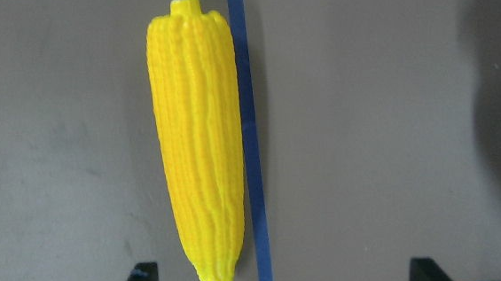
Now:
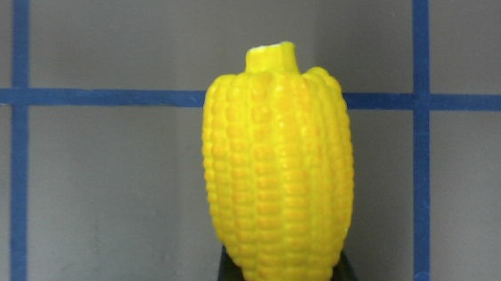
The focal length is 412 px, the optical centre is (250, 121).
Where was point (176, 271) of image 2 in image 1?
[32, 143]
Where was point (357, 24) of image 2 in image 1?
out of view
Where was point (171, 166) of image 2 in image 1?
[9, 49]
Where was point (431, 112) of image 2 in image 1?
out of view
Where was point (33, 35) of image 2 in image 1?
out of view
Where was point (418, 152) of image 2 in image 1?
[232, 13]
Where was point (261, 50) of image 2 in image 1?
moved
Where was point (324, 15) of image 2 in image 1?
out of view
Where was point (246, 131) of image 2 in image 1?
moved
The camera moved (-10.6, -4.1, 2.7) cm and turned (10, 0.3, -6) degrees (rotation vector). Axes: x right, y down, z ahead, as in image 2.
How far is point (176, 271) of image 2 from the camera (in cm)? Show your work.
Same point in image 1: (32, 143)
Lens distortion: small
Without the rotation = (32, 143) rotated by (-10, -0.3, 6) degrees = (20, 193)
Shift in x = 20 - 176 = -156 px
Pixels from centre = 20 - 250 = -230 px
Depth = (focal length × move right - pixels from centre × move ahead) / shift = (412 × (-10.6) - (-230) × 2.7) / (-156) = (-4367.2 - (-621)) / (-156) = -3746.2 / (-156) = 24.0 cm
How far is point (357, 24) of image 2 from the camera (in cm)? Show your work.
Same point in image 1: out of view, so can't triangulate
Estimated depth ≈ 24.1 cm
